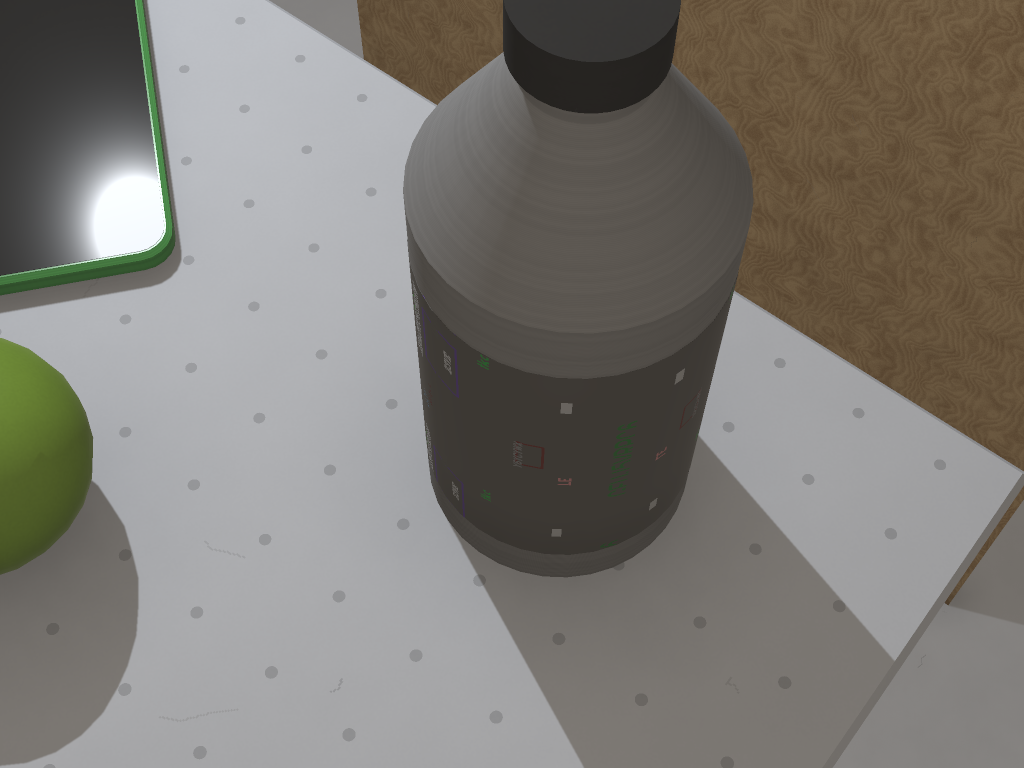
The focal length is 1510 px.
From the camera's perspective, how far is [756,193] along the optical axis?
1005 mm

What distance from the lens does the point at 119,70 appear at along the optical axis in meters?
0.459

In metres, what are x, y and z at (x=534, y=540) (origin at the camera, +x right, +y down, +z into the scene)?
(0.006, 0.038, 0.369)

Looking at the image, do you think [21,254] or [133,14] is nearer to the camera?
[21,254]

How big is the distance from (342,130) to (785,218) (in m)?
0.594

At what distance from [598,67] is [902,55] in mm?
628

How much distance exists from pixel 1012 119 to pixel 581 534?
1.780 feet

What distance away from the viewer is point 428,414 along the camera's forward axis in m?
0.358

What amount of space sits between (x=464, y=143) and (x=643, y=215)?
36 mm

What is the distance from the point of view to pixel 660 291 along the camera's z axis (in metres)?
0.282

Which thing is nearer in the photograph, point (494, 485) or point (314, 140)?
point (494, 485)

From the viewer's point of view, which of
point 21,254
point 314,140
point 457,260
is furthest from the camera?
point 314,140

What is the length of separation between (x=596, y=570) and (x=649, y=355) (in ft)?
0.350

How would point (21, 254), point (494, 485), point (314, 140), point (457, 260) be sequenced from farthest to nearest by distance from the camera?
point (314, 140)
point (21, 254)
point (494, 485)
point (457, 260)

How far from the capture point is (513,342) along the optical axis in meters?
0.290

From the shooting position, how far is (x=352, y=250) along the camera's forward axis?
1.435 feet

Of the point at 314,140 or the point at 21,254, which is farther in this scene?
the point at 314,140

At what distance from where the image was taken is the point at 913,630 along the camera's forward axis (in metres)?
0.382

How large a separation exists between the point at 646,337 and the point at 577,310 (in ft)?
0.054

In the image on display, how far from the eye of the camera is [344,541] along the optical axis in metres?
0.393

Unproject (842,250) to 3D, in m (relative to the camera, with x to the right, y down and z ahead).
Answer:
(0.217, -0.088, 0.989)

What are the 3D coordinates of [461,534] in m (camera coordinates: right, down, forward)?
(-0.013, 0.039, 0.392)

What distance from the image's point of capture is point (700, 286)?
0.286m
